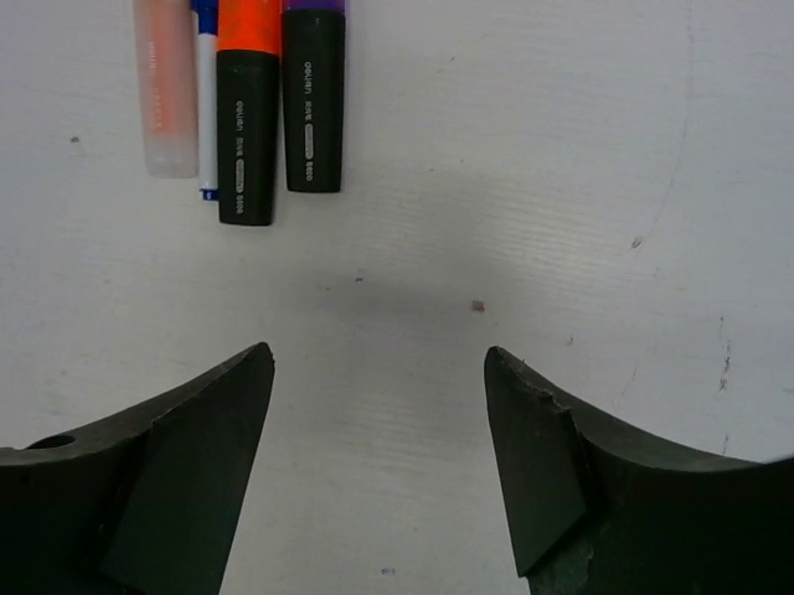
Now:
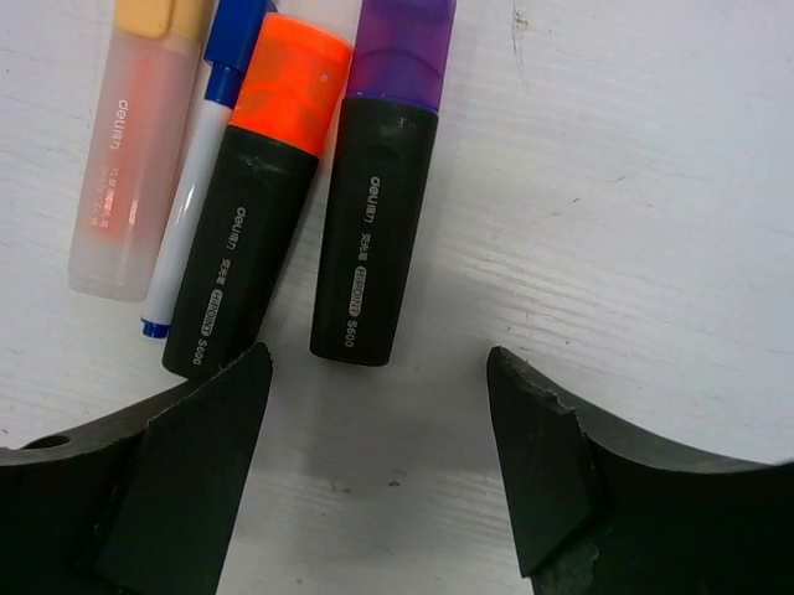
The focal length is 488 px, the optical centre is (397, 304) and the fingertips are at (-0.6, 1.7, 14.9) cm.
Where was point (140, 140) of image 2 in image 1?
[167, 65]
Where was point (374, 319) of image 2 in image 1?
[323, 159]
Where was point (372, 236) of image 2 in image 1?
[312, 102]
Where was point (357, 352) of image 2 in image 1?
[317, 183]
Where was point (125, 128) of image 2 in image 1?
[156, 60]
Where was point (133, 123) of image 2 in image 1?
[160, 55]
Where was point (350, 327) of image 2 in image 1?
[308, 167]
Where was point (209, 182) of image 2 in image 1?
[216, 88]
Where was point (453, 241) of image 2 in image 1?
[374, 98]
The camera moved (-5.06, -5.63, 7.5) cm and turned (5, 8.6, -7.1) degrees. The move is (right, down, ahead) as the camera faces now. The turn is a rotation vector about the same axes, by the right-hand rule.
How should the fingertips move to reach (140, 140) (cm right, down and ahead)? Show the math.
Match in image 1: (167, 65)
Lens distortion: small
Without the rotation = (167, 65) rotated by (-5, -8.6, 7.1) degrees = (114, 67)
Disparity in y = 67 - 140 = -73 px
Pixels from centre = 67 - 304 = -237 px
Depth = (focal length · move down - pixels from centre · move ahead) / disparity = (488 · (-5.63) - (-237) · 7.5) / (-73) = (-2747.44 - (-1777.5)) / (-73) = -969.94 / (-73) = 13.3 cm
Right of the camera = (x - centre x) · depth / focal length = (140 - 397) · 13.3 / 488 = -7.0 cm
Down from the camera = (y - centre y) · depth / focal length = (140 - 304) · 13.3 / 488 = -4.5 cm
Offset = (right, down, depth) - fingertips = (-7.0, -4.5, 13.3) - (-0.6, 1.7, 14.9) = (-6.4, -6.2, -1.6) cm
If I closed now, would that point be between the fingertips? no
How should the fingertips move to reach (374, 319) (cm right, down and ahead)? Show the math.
Match in image 1: (323, 159)
Lens distortion: small
Without the rotation = (323, 159) rotated by (-5, -8.6, 7.1) degrees = (265, 188)
Disparity in y = 188 - 319 = -131 px
Pixels from centre = 188 - 304 = -116 px
Depth = (focal length · move down - pixels from centre · move ahead) / disparity = (488 · (-5.63) - (-116) · 7.5) / (-131) = (-2747.44 - (-870)) / (-131) = -1877.44 / (-131) = 14.3 cm
Right of the camera = (x - centre x) · depth / focal length = (374 - 397) · 14.3 / 488 = -0.7 cm
Down from the camera = (y - centre y) · depth / focal length = (319 - 304) · 14.3 / 488 = 0.4 cm
Offset = (right, down, depth) - fingertips = (-0.7, 0.4, 14.3) - (-0.6, 1.7, 14.9) = (-0.1, -1.3, -0.6) cm
If I closed now, would that point be between the fingertips? maybe
